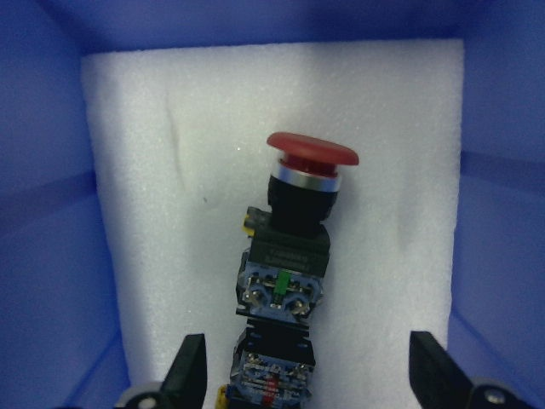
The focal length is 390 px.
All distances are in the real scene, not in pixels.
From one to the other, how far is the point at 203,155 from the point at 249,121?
0.026m

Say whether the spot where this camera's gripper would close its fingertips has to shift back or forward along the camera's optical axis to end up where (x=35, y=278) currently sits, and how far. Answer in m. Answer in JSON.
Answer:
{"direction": "back", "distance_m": 0.021}

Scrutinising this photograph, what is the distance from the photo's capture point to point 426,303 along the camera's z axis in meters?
0.200

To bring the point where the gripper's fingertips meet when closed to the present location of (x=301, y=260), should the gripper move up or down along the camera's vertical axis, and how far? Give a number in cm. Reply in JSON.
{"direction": "up", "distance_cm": 3.5}

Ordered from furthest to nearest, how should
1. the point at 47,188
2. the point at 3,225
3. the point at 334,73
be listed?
1. the point at 334,73
2. the point at 47,188
3. the point at 3,225

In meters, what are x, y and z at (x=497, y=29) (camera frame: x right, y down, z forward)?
(0.086, -0.069, 0.152)

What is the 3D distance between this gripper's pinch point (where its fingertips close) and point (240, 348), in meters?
0.036

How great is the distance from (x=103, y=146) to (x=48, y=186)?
3.7 cm

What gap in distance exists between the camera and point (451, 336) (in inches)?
7.88

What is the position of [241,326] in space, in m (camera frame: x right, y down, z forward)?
(-0.017, 0.061, 0.199)

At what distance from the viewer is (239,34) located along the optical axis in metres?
0.169

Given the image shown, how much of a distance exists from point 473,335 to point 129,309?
164mm

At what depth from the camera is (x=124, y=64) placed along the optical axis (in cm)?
17.5

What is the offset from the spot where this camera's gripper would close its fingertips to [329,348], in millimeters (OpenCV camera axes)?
(15, 16, 43)

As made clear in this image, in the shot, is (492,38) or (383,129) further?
(383,129)

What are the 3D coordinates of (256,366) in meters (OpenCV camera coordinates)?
(-0.008, 0.071, 0.175)

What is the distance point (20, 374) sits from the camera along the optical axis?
129mm

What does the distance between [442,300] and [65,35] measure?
212 millimetres

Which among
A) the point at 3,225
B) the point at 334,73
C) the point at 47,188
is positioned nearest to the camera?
the point at 3,225

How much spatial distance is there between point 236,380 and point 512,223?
132mm

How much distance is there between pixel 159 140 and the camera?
0.590 feet

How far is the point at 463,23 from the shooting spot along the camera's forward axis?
16.8cm

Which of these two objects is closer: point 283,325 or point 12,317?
point 12,317

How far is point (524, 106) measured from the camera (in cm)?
14.1

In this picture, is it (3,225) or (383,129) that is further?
(383,129)

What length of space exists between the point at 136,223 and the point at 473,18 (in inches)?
6.81

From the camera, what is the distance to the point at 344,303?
199 mm
